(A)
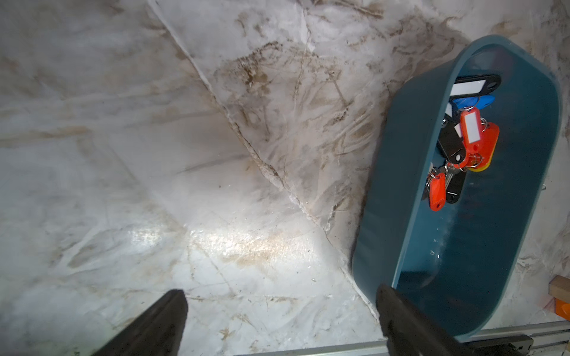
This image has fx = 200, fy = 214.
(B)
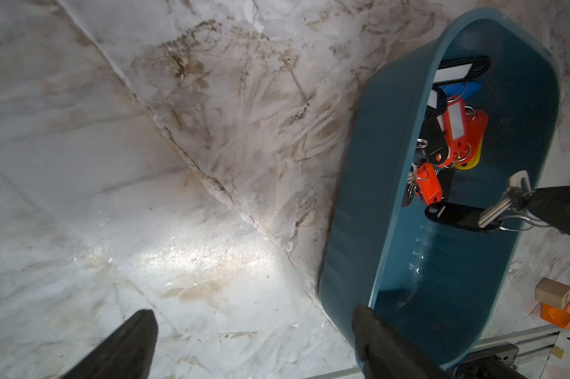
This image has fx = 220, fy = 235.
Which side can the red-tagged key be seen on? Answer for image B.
Right.
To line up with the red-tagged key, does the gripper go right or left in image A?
Right.
